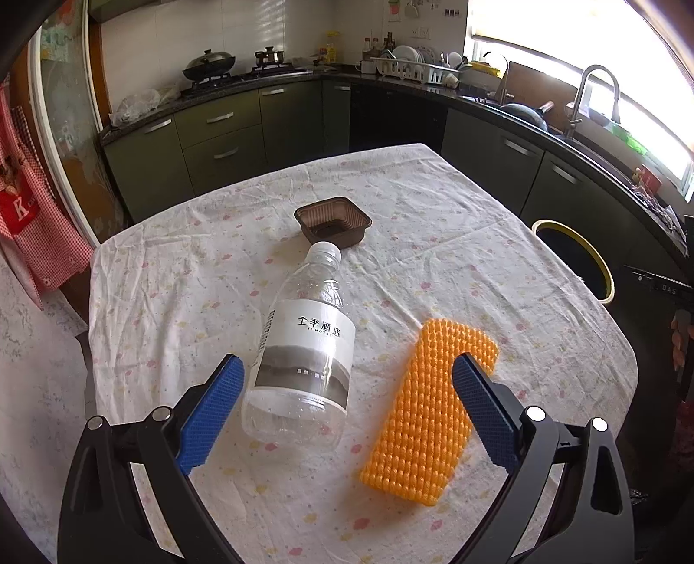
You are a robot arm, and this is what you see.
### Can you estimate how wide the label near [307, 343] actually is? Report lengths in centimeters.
6.0

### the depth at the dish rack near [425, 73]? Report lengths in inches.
37.7

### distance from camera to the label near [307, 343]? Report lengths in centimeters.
15.5

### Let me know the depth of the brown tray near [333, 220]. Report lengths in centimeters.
31.4

